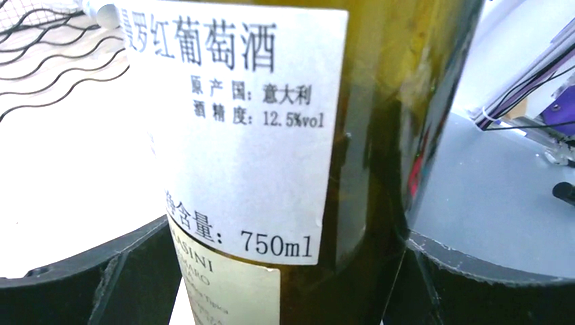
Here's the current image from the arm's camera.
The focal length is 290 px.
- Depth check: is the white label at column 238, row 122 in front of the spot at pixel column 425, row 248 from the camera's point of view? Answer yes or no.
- yes
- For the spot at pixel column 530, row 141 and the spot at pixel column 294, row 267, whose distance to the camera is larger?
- the spot at pixel column 530, row 141
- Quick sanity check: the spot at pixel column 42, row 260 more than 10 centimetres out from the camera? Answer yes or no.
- yes
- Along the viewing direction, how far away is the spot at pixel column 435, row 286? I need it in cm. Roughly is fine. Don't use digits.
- eight centimetres
